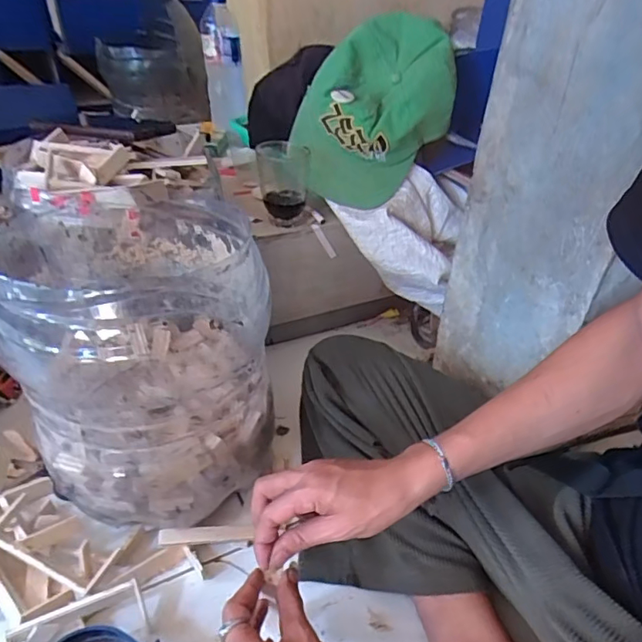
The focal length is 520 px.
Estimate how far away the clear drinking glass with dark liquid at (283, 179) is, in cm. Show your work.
Opposite edges: (277, 141), (291, 226)
True size ~ 12.0 cm
Apparent size = sqrt((291 - 277)**2 + (226 - 141)**2) = 86 px
Distance from the camera = focal length * true size / apparent size = 520 * 12.0 / 86 = 72.6 cm
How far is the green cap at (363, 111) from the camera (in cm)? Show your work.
Opposite edges: (443, 27), (309, 187)
True size ~ 29.2 cm
Apparent size = sqrt((443 - 309)**2 + (187 - 27)**2) = 209 px
Distance from the camera = focal length * true size / apparent size = 520 * 29.2 / 209 = 72.7 cm
